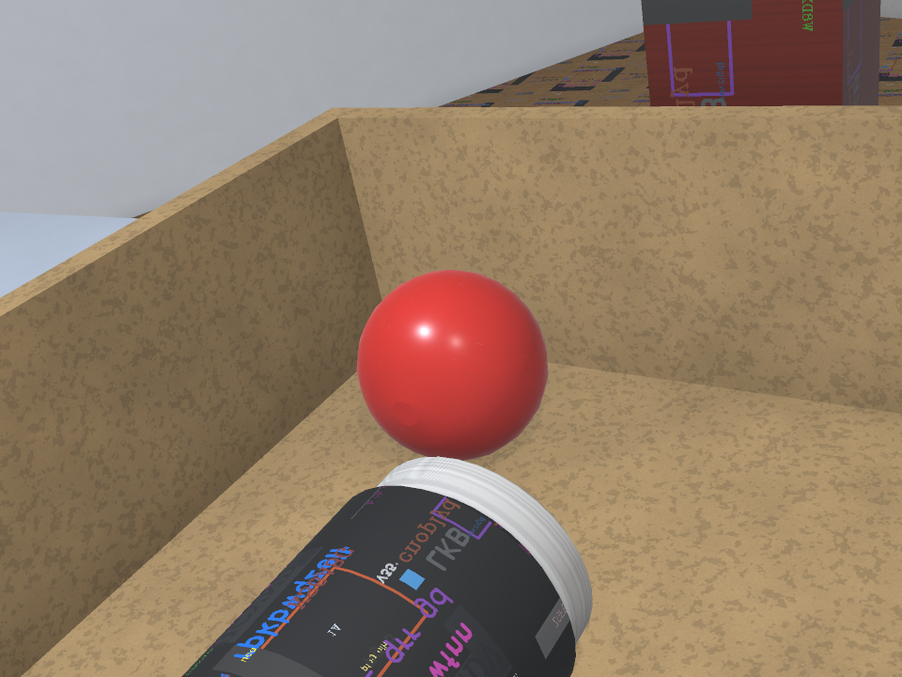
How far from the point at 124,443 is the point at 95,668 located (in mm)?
80

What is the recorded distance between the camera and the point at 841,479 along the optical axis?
1.190ft

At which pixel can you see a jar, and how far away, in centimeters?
[419,588], 24.3 centimeters

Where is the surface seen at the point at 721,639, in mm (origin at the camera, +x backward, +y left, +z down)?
(-309, -82, 92)

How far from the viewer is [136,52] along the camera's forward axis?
9.170 ft

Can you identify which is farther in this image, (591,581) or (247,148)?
(247,148)

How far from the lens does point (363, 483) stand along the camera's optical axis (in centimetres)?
41.3

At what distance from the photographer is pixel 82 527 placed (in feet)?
1.20

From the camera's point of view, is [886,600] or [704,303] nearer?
[886,600]

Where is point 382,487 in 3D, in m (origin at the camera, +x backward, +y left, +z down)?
(-0.277, 0.019, 0.041)

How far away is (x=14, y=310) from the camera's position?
33.3cm

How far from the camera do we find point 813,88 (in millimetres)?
370

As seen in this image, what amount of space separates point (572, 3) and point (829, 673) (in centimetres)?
346.1

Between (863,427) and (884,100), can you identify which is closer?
(863,427)

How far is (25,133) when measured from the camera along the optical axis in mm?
2714

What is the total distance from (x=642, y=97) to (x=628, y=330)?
275.5 cm

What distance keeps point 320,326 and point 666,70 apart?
189 millimetres

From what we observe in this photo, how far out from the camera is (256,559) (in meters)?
0.38
